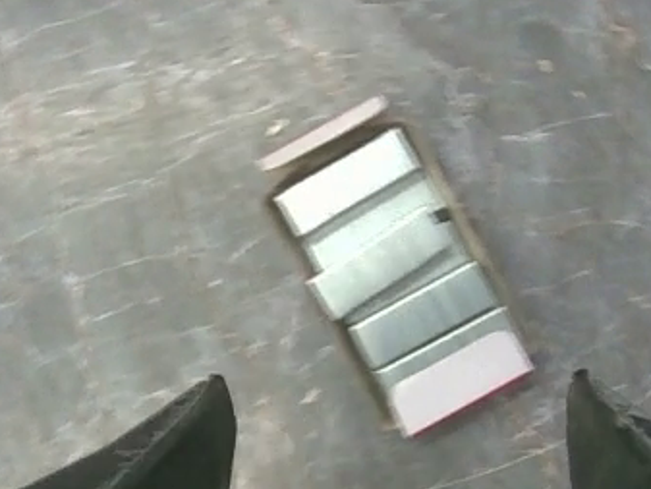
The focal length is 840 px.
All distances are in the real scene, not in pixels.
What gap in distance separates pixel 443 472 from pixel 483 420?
0.018 m

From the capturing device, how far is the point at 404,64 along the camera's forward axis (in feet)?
0.753

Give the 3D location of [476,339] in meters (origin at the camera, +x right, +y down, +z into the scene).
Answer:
(0.038, 0.024, 0.206)

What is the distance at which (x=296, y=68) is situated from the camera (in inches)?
9.15

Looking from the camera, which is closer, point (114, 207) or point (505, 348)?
point (505, 348)

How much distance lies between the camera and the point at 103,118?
0.236 m

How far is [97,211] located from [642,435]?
6.59 inches

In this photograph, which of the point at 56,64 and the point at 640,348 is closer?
the point at 640,348

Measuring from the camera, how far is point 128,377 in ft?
0.748

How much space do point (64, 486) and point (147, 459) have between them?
0.42 inches

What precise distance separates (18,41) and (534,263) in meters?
0.153

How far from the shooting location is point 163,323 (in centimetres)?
22.9

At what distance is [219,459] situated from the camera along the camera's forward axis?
0.129 metres

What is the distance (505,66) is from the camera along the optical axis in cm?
22.7

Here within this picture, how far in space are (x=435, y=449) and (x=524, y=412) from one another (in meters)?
0.026

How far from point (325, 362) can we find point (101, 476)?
0.417 feet

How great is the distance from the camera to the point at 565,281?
219mm

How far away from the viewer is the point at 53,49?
0.240 meters

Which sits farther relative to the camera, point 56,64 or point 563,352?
point 56,64

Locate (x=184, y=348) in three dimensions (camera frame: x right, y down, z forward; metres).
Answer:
(-0.037, 0.028, 0.227)

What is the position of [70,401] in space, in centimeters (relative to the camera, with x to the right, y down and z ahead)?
(-6.8, 4.2, 22.9)
